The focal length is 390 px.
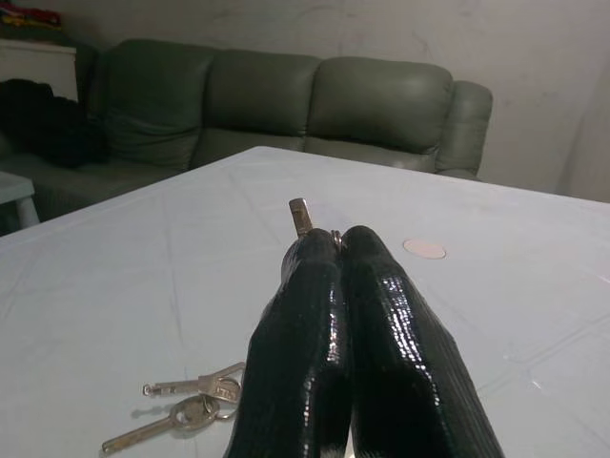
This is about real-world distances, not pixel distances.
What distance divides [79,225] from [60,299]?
0.457 feet

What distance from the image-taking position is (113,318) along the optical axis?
27.3 centimetres

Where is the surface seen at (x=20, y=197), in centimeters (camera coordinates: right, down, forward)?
(-86.8, -9.3, 117.9)

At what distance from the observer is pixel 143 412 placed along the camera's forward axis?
204 millimetres

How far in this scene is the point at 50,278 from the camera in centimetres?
30.9

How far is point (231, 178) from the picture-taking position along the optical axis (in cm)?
60.8

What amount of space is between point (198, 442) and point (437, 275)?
0.892ft

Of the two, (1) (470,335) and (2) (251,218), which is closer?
(1) (470,335)

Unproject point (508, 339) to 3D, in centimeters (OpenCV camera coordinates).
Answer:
(15.7, 8.6, 29.8)

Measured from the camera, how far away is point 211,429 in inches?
7.86

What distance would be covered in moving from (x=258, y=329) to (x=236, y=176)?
576 mm

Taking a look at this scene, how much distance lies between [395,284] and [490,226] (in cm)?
51.5

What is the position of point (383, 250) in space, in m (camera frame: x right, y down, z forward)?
(0.017, 0.005, 0.084)

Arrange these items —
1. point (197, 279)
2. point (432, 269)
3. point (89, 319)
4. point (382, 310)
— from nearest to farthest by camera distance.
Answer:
point (382, 310)
point (89, 319)
point (197, 279)
point (432, 269)

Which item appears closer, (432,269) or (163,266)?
(163,266)

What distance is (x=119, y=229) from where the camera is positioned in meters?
0.404

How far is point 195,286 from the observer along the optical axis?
12.53 inches

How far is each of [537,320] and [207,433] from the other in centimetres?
28.0

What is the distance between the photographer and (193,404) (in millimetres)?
211

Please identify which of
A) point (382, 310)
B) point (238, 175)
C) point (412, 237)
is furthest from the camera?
point (238, 175)

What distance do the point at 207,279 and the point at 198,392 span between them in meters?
0.126

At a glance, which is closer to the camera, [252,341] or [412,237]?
[252,341]

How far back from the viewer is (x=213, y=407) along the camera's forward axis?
21.0 centimetres
